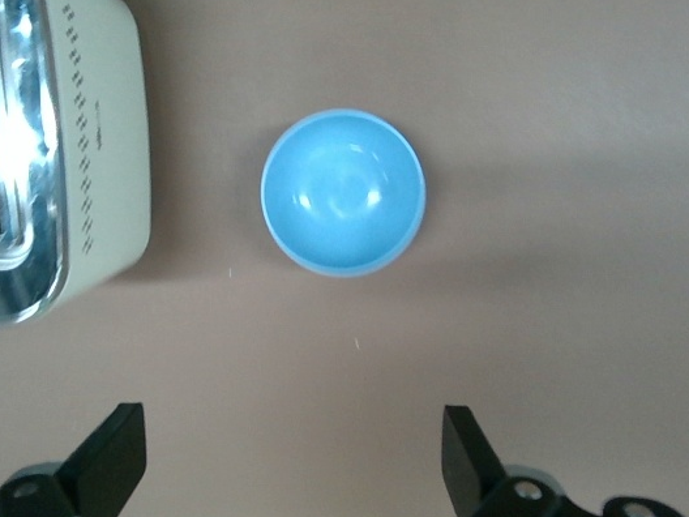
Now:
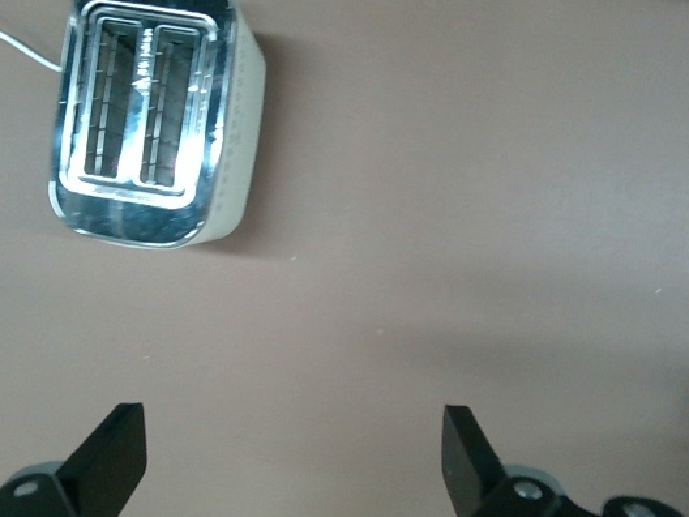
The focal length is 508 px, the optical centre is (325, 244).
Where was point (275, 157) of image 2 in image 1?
[179, 146]
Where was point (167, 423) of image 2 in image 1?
hidden
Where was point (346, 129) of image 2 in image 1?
[264, 92]
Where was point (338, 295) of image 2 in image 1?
[297, 308]
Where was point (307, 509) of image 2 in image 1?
out of view
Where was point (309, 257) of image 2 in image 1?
[251, 268]
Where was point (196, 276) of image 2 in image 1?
[112, 318]
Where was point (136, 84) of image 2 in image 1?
out of view
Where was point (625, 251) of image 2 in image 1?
[651, 184]
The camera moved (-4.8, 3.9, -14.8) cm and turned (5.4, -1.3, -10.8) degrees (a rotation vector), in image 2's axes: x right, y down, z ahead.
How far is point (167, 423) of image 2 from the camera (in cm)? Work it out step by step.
In image 1: hidden, so can't triangulate
Depth by eye ≈ 64.7 cm
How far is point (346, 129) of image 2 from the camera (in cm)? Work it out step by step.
In image 1: (264, 92)
Lens distortion: small
With the camera's turn undone = (264, 92) rotated by (-5.4, 1.3, 10.8) degrees = (301, 135)
Disparity in x = 301 - 346 = -45 px
Pixels from centre = 301 - 325 = -24 px
Depth = (focal length × move right - pixels from centre × move ahead) / disparity = (508 × (-4.8) - (-24) × (-14.8)) / (-45) = (-2438.4 - 355.2) / (-45) = -2793.6 / (-45) = 62.1 cm
